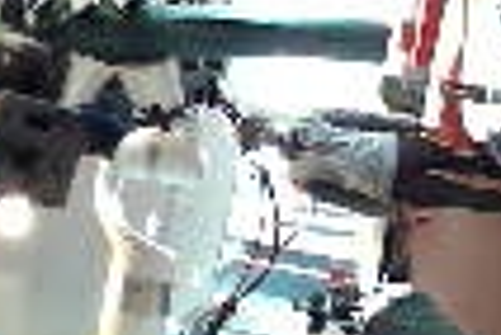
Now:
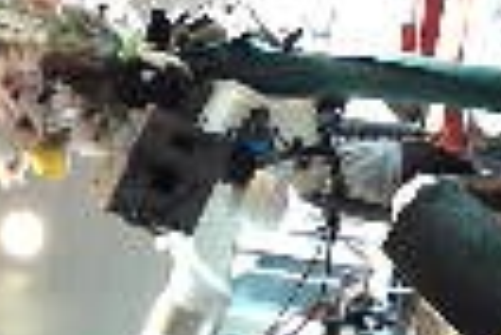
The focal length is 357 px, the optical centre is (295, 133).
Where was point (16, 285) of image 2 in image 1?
[4, 266]
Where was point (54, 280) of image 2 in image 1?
[40, 262]
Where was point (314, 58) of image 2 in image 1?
moved
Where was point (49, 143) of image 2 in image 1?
moved
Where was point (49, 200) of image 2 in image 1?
hidden
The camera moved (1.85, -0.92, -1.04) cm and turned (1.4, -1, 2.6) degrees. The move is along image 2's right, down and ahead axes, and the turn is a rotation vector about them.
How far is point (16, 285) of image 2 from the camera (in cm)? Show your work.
In image 1: (4, 266)
Lens distortion: too large to triangulate
Depth ≈ 164.1 cm
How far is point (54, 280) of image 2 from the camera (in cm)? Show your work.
In image 1: (40, 262)
Lens distortion: too large to triangulate
Depth ≈ 193.3 cm
